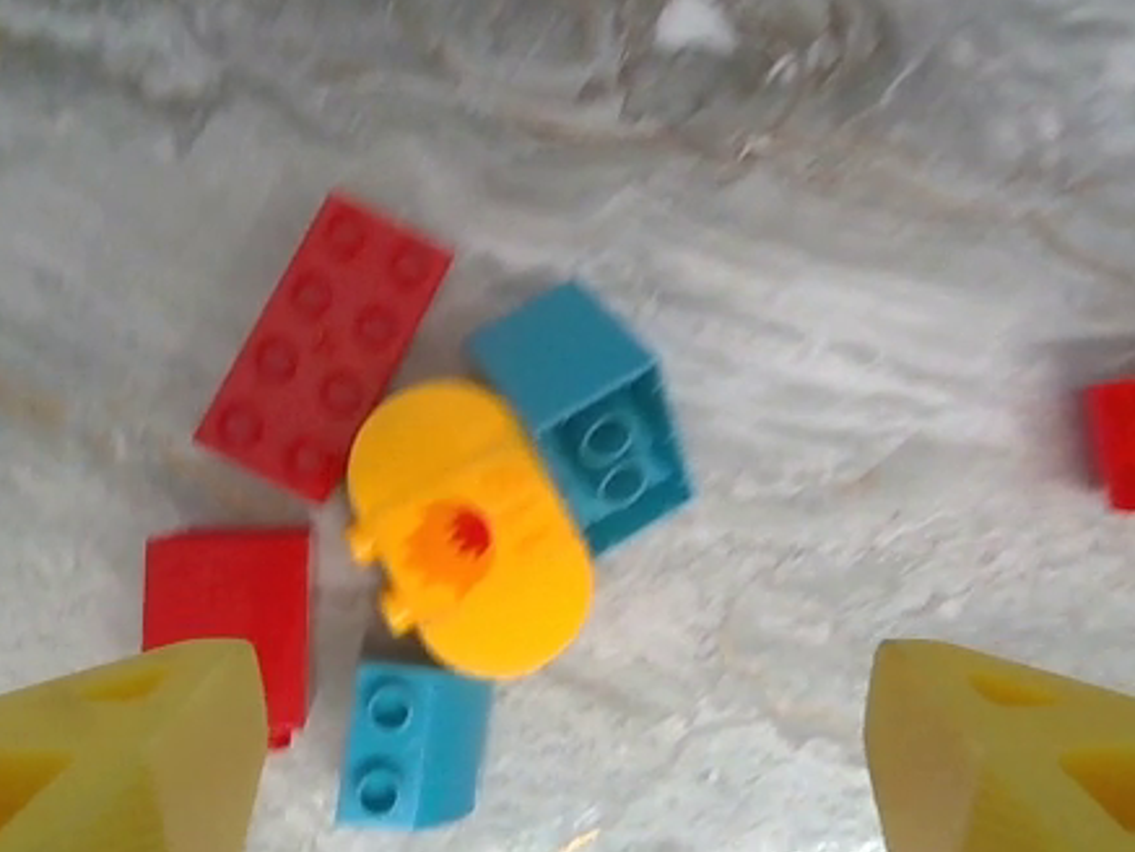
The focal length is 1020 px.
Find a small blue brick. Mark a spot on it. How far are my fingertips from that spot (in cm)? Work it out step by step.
Where the fingertips would meet: pixel (564, 696), depth: about 9.3 cm
Small blue brick: pixel (575, 375), depth: about 21.7 cm
Forward = object depth - fingertip depth = 21.7 - 9.3 = 12.4 cm
Right of the fingertips: about 0.4 cm
Down from the fingertips: about -2.2 cm
Straight-line distance = sqrt(forward^2 + right^2 + down^2) = sqrt(12.4^2 + 0.4^2 + (-2.2)^2) = 12.6 cm
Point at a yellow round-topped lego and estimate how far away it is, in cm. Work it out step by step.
Position in the image: (461, 513)
Opposite edges: (390, 401), (531, 670)
Size in the image = sqrt((531 - 390)^2 + (670 - 401)^2) = 304 px
True size: about 6.2 cm
Depth = focal length * true size / size in the image = 1020 * 6.2 / 304 = 20.8 cm
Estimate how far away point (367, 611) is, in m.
0.235
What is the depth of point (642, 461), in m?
0.240
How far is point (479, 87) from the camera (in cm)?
25.9
